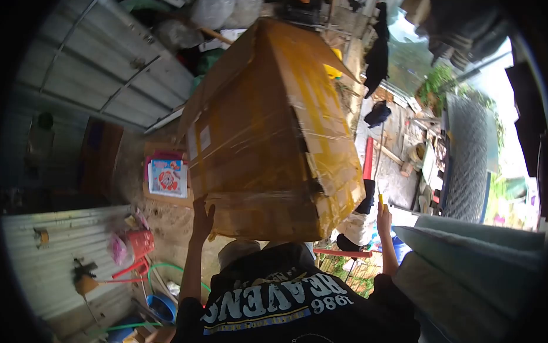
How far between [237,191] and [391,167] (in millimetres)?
1675

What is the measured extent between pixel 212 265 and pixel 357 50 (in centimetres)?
255.9

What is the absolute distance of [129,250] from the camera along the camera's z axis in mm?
1020

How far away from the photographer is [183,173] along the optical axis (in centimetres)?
133.0

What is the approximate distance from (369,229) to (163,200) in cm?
165.1

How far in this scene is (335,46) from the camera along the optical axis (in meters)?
1.29

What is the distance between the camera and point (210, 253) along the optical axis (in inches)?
55.59

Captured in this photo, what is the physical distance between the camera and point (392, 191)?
1500 millimetres

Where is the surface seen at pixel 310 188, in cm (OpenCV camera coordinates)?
(7.0, 3.2, 33.8)

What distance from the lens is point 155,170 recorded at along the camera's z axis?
1.35 meters

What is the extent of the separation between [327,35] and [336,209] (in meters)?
1.71

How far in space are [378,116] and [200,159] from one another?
2.899ft

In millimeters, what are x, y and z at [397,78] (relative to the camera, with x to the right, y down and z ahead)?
(1678, -1281, 1812)

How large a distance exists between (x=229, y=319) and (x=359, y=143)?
1713 mm

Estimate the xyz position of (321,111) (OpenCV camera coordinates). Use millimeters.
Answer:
(130, -164, 467)

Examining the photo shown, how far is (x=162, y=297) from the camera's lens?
1.36m

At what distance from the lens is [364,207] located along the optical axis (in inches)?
29.27

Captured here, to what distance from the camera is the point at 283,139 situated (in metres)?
0.37
